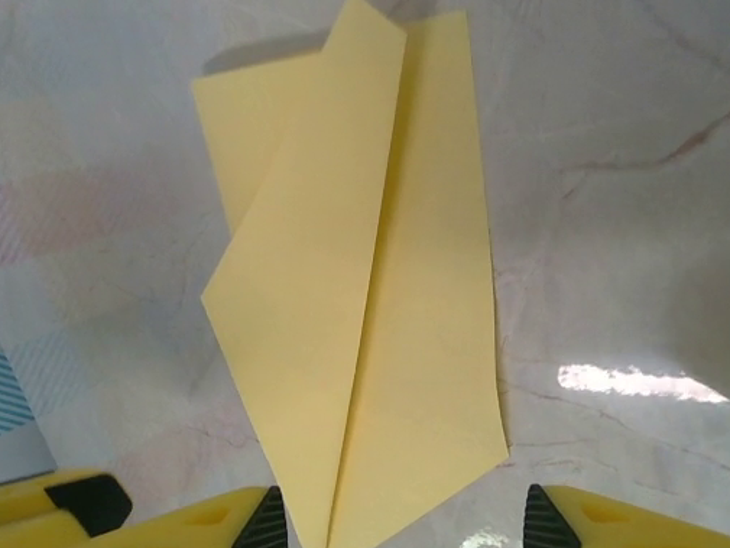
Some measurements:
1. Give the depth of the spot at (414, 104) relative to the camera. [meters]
0.124 meters.
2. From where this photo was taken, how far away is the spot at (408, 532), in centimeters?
18.1 centimeters.
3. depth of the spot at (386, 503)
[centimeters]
18.3 centimeters.
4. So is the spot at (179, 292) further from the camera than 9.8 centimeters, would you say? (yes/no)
Yes.
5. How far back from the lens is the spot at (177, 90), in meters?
0.190 meters.
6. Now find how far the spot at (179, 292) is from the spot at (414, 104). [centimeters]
15.3 centimeters.
